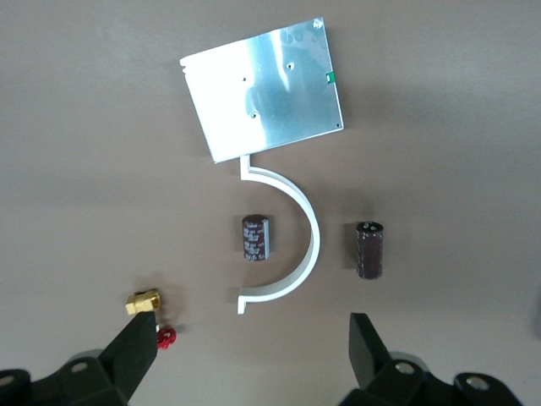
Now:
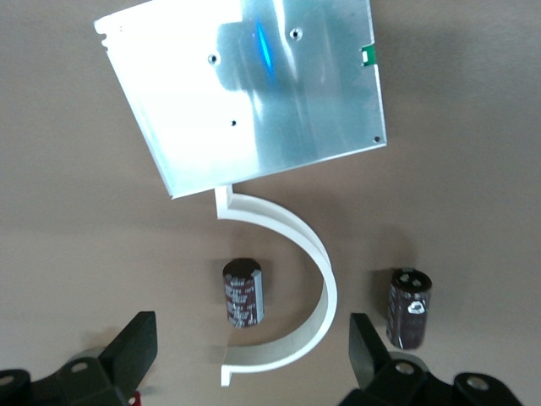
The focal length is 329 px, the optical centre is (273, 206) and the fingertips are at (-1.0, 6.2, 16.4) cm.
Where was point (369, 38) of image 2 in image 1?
[330, 68]
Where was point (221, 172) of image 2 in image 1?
[243, 146]
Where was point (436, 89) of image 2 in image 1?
[375, 98]
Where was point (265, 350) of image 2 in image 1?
[270, 287]
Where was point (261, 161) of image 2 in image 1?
[269, 139]
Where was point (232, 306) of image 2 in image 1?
[248, 245]
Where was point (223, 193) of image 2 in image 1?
[245, 162]
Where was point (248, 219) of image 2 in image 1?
[261, 180]
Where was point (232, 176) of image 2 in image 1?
[252, 148]
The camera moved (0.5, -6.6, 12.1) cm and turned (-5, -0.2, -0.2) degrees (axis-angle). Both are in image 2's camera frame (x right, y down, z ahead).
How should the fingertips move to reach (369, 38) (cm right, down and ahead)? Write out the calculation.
In image 1: (330, 68)
Lens distortion: small
With the camera's turn undone = (330, 68) rotated by (5, 0.2, 0.2) degrees = (334, 33)
Parallax in x = 334 − 369 = -35 px
Pixels from centre = 334 − 273 = 61 px
Depth = (focal length × move right − pixels from centre × move ahead) ÷ parallax = (329 × 0.5 − 61 × 12.1) ÷ (-35) = (164.5 − 738.1) ÷ (-35) = -573.6 ÷ (-35) = 16.4 cm
Right of the camera ≈ 4.9 cm
Down from the camera ≈ -8.5 cm
Offset = (right, down, depth) − fingertips = (4.9, -8.5, 16.4) − (-1.0, 6.2, 16.4) = (5.9, -14.7, 0.0) cm
If I closed now, would that point be between the fingertips? no
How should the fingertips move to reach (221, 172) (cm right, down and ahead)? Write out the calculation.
In image 1: (243, 146)
Lens distortion: small
With the camera's turn undone = (243, 146) rotated by (5, 0.2, 0.2) degrees = (244, 116)
Parallax in y = 116 − 172 = -56 px
Pixels from centre = 116 − 206 = -90 px
Depth = (focal length × move down − pixels from centre × move ahead) ÷ parallax = (329 × (-6.6) − (-90) × 12.1) ÷ (-56) = (-2171.4 − (-1089)) ÷ (-56) = -1082.4 ÷ (-56) = 19.3 cm
Right of the camera = (x − centre x) × depth ÷ focal length = (221 − 273) × 19.3 ÷ 329 = -3.1 cm
Down from the camera = (y − centre y) × depth ÷ focal length = (172 − 206) × 19.3 ÷ 329 = -2.0 cm
Offset = (right, down, depth) − fingertips = (-3.1, -2.0, 19.3) − (-1.0, 6.2, 16.4) = (-2.1, -8.2, 2.9) cm
If I closed now, would that point be between the fingertips? no
